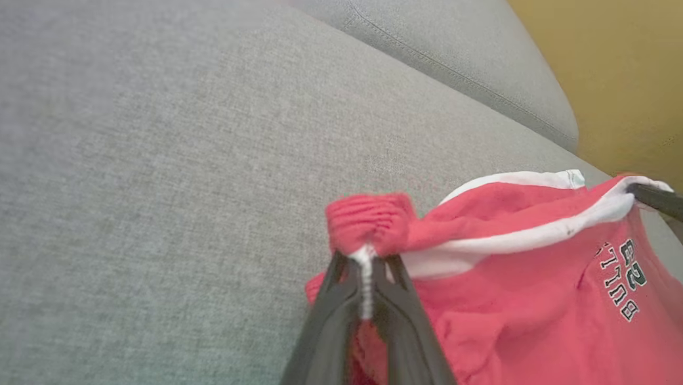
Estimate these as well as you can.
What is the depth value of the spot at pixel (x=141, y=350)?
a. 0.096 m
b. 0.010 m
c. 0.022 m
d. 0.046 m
a

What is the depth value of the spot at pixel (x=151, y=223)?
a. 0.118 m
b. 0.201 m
a

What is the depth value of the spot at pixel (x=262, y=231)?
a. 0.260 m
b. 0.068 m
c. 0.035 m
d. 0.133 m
d

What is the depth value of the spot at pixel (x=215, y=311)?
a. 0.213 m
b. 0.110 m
b

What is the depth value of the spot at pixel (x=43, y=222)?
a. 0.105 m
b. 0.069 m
a

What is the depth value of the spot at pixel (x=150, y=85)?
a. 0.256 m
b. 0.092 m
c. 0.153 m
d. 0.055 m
c

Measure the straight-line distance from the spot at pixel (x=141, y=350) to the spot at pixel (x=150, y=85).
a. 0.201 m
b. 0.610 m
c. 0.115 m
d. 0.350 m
c

